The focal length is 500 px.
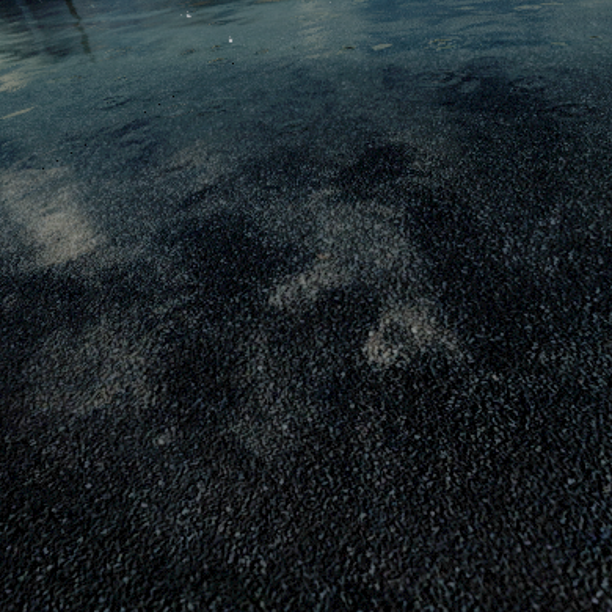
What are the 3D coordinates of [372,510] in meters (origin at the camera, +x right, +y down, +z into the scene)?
(0.12, 0.36, 0.87)

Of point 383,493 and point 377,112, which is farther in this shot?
point 377,112

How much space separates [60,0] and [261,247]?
769 centimetres

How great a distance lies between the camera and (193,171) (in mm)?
2136

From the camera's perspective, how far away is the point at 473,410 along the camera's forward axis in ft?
3.19

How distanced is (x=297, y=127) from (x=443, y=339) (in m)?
1.52

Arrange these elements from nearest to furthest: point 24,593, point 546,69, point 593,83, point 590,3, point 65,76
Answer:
1. point 24,593
2. point 593,83
3. point 546,69
4. point 590,3
5. point 65,76

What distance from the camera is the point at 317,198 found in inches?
69.6

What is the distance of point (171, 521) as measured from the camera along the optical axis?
0.94 meters

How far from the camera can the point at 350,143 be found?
2.08 metres

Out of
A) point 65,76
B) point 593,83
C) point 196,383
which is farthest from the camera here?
point 65,76

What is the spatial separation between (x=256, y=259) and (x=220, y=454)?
2.21ft

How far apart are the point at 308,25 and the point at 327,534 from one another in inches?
156

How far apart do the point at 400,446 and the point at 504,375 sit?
28 cm

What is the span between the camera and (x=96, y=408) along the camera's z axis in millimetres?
1205

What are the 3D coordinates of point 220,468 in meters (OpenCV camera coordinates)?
(-0.16, 0.32, 1.01)

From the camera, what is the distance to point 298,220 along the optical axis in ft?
5.50

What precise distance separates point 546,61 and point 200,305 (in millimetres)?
2202

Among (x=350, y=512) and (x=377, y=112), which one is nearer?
(x=350, y=512)

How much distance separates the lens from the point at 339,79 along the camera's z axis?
2.76 m

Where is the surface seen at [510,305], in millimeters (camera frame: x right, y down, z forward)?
(505, -2, 1173)

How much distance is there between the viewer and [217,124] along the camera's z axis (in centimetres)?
252
